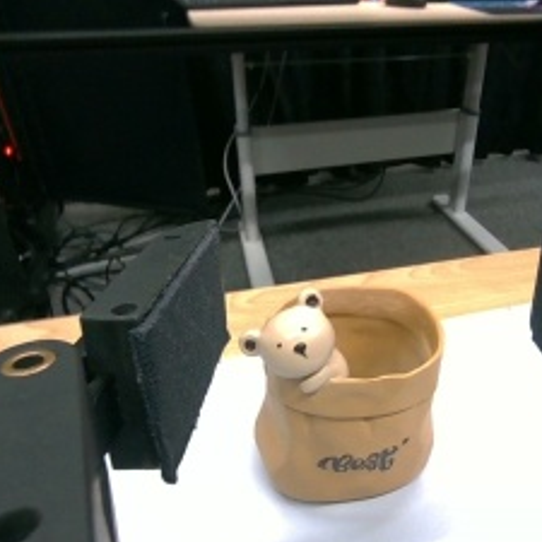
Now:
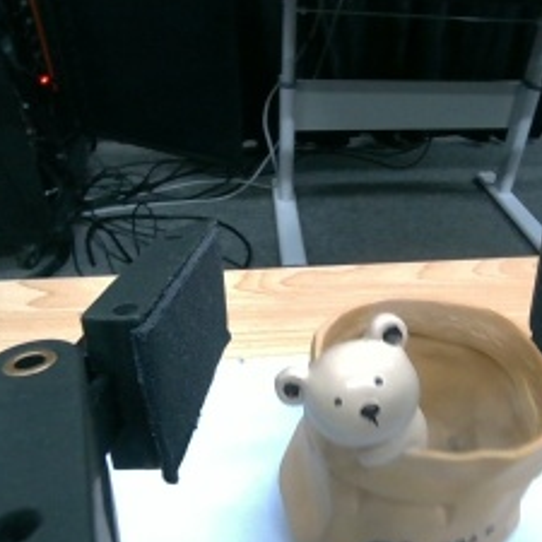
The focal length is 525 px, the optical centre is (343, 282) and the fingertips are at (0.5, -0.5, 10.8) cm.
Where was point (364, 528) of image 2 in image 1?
[316, 447]
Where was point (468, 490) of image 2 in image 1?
[380, 405]
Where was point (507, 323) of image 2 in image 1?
[409, 298]
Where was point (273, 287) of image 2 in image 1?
[241, 306]
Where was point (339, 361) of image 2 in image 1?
[278, 322]
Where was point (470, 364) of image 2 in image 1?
[389, 333]
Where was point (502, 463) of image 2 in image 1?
[399, 382]
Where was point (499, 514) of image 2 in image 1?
[411, 427]
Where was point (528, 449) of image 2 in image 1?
[418, 370]
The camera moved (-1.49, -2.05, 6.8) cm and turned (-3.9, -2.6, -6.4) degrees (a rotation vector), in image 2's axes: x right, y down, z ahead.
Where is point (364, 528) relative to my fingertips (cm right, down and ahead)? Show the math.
Match in image 1: (316, 447)
Lens distortion: small
Corrected for the turn = (316, 447) rotated by (3.9, 2.6, 6.4) degrees = (324, 406)
Parallax in y = 406 - 528 = -122 px
Pixels from centre = 406 - 282 = 124 px
Depth = (focal length * move down - pixels from centre * move ahead) / parallax = (525 * (-2.05) - 124 * 6.8) / (-122) = (-1076.25 - 843.2) / (-122) = -1919.45 / (-122) = 15.7 cm
Right of the camera = (x - centre x) * depth / focal length = (364 - 343) * 15.7 / 525 = 0.6 cm
Down from the camera = (y - centre y) * depth / focal length = (528 - 282) * 15.7 / 525 = 7.4 cm
From the fingertips = (right, down, depth) - fingertips = (0.6, 7.4, 15.7) - (0.5, -0.5, 10.8) = (0.1, 7.9, 4.9) cm
Would closing now pinch that exact spot? no
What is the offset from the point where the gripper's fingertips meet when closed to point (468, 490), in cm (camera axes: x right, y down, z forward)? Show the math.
Match in image 1: (380, 405)
Lens distortion: small
Corrected for the turn = (380, 405) rotated by (3.9, 2.6, 6.4) degrees = (391, 373)
Parallax in y = 373 - 490 = -117 px
Pixels from centre = 373 - 282 = 91 px
Depth = (focal length * move down - pixels from centre * move ahead) / parallax = (525 * (-2.05) - 91 * 6.8) / (-117) = (-1076.25 - 618.8) / (-117) = -1695.05 / (-117) = 14.5 cm
Right of the camera = (x - centre x) * depth / focal length = (468 - 343) * 14.5 / 525 = 3.5 cm
Down from the camera = (y - centre y) * depth / focal length = (490 - 282) * 14.5 / 525 = 5.7 cm
From the fingertips = (right, down, depth) - fingertips = (3.5, 5.7, 14.5) - (0.5, -0.5, 10.8) = (3.0, 6.2, 3.7) cm
Would closing now pinch that exact spot? no
